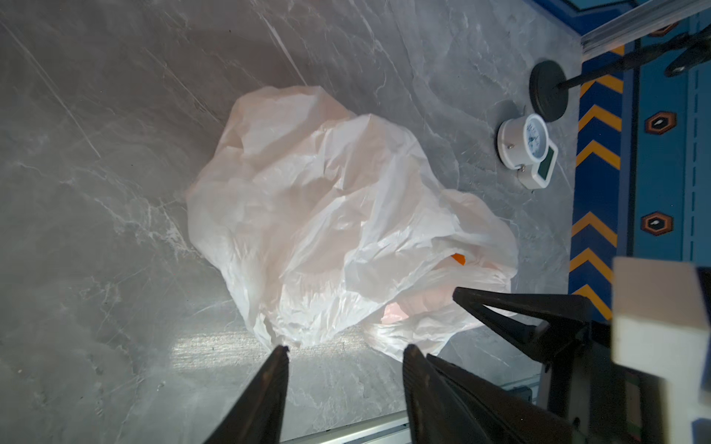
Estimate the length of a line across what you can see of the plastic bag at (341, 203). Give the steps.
Real size ≈ 16.0 cm
Edges: (308, 87), (373, 313)
Apparent size = sqrt((373 - 308)^2 + (313 - 87)^2) = 235 px
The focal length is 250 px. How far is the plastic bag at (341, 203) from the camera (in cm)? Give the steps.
Distance = focal length * real size / apparent size = 250 * 16.0 / 235 = 17.0 cm
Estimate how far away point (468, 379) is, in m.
0.15
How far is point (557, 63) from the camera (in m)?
0.51
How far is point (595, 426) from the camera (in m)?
0.12
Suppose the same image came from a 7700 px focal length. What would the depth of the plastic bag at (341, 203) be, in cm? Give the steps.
Distance = focal length * real size / apparent size = 7700 * 16.0 / 235 = 524.3 cm
